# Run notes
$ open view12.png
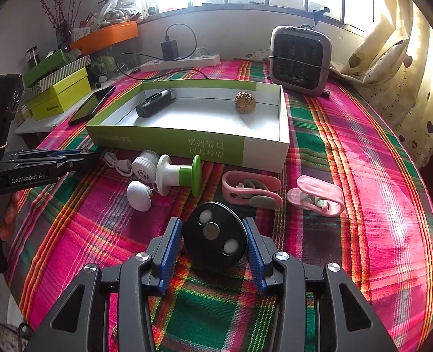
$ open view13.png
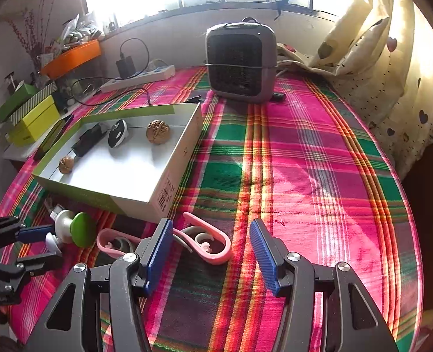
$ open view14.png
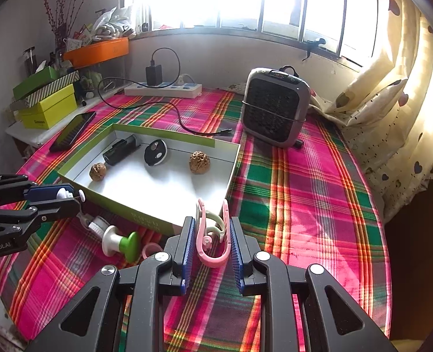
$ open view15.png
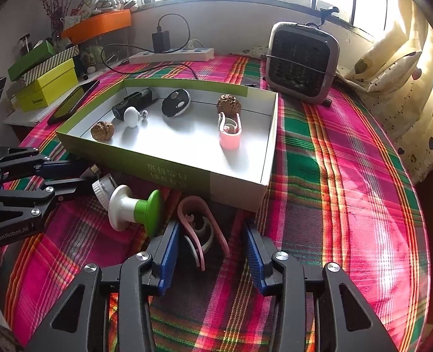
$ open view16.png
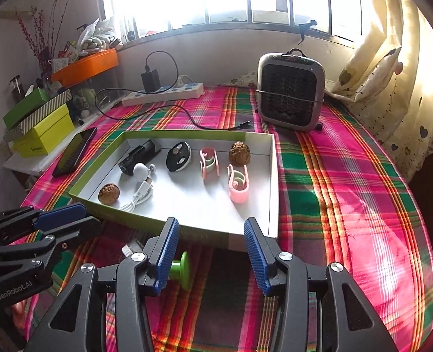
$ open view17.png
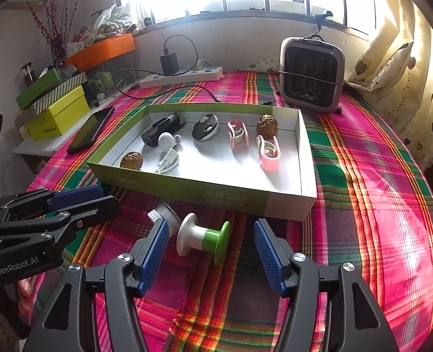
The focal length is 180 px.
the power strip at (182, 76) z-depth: 44 cm
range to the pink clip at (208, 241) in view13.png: 13 cm
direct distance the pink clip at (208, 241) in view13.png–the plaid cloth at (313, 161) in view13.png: 14 cm
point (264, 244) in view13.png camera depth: 9 cm
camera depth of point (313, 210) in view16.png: 18 cm
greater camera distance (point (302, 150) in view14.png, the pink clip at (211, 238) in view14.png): point (302, 150) in view14.png
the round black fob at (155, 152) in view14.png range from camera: 26 cm
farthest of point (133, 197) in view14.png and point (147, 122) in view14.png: point (147, 122) in view14.png
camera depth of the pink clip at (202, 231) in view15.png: 11 cm
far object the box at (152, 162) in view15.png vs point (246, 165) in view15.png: point (246, 165) in view15.png
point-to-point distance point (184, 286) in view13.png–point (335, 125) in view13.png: 28 cm
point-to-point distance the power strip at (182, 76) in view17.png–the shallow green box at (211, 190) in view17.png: 43 cm
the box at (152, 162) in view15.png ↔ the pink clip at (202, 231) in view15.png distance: 6 cm
